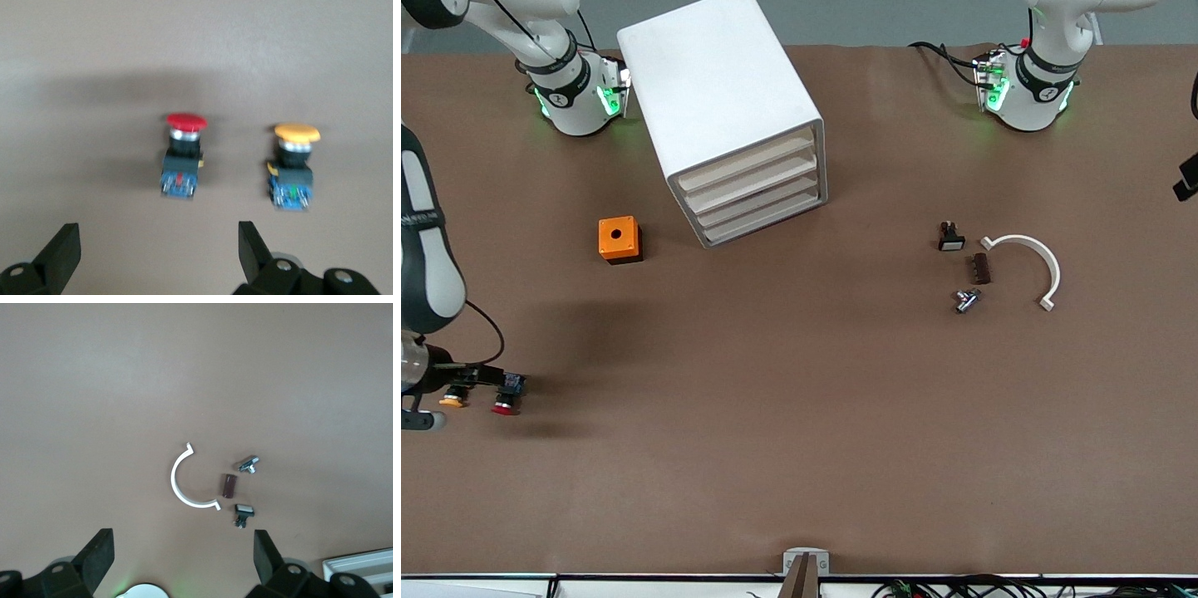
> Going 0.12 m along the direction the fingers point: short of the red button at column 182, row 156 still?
No.
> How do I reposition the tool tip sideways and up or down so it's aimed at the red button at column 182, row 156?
Right: 0.017 m, up: 0.023 m.
